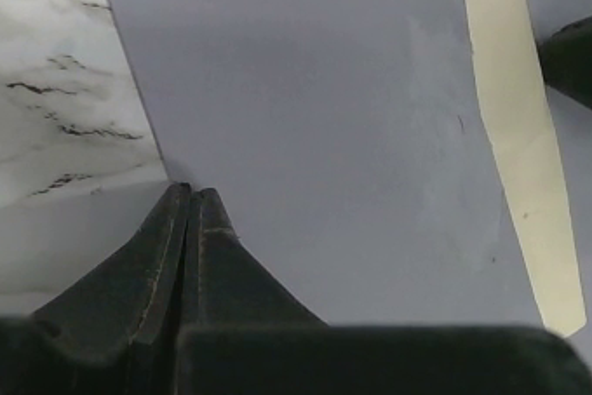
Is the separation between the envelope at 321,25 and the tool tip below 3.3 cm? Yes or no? No.
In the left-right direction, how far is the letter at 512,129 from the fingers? It's 8.7 cm right.
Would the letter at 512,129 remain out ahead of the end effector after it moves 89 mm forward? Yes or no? No.
